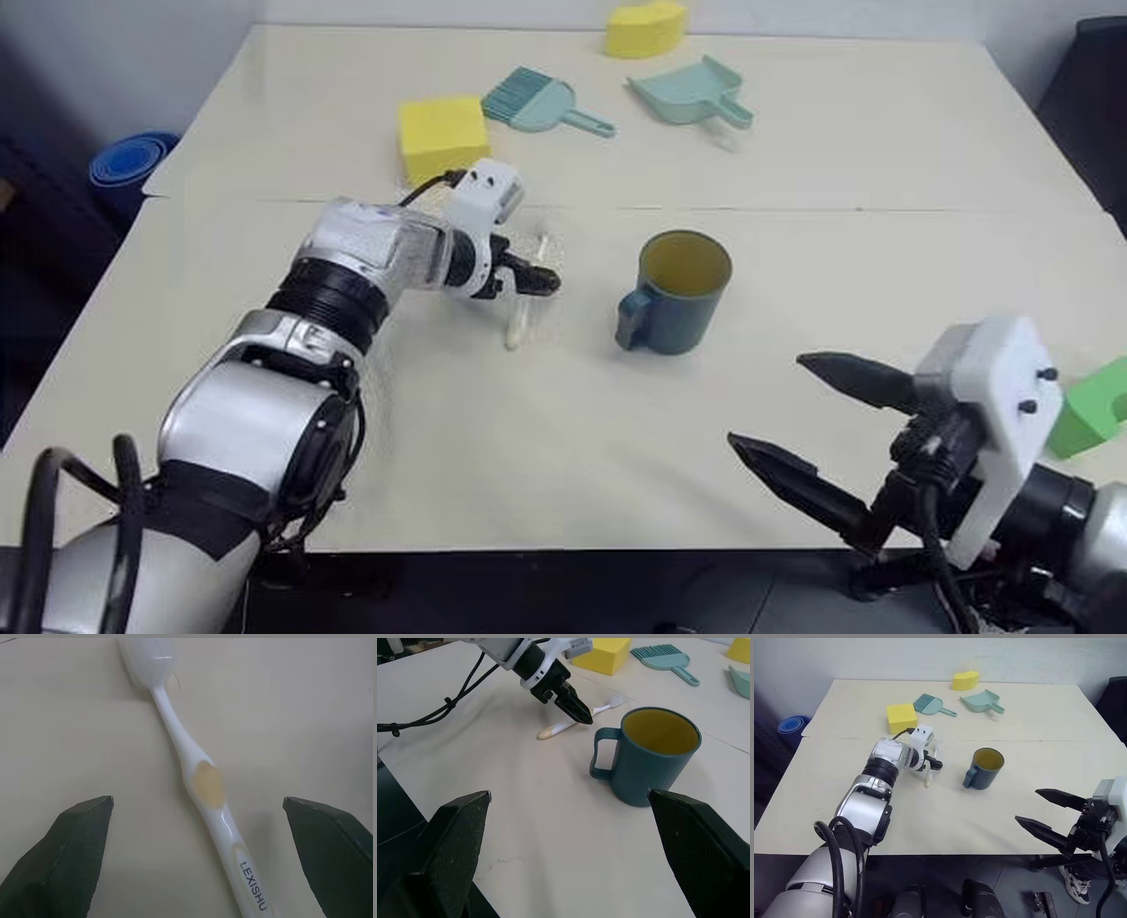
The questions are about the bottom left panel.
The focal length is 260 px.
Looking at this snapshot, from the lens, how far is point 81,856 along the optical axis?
68 millimetres

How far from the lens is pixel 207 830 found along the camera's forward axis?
4.15 inches

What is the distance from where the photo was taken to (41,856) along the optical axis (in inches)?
2.30

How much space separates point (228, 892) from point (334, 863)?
0.145ft

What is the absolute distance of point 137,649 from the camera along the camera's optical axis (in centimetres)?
11.8

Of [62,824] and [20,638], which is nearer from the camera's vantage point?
[62,824]

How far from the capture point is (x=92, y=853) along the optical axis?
77mm

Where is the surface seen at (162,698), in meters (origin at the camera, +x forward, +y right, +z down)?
(0.118, -0.011, -0.037)

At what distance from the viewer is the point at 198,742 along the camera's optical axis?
11.9cm

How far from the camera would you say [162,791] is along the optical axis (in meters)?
0.109

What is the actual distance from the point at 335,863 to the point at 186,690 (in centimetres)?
9.9

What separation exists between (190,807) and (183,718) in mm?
43

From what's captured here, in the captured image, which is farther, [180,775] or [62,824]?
[180,775]

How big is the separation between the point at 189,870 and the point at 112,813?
3.8 cm

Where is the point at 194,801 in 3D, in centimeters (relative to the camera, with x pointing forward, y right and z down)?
(10.4, 0.3, 0.9)

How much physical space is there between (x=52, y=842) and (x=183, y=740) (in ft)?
0.220

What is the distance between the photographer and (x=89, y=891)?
7.3 cm

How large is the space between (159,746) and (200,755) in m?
0.020

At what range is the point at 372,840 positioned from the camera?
6.3 centimetres

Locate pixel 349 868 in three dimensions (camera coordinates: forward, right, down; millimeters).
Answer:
(63, 41, 23)
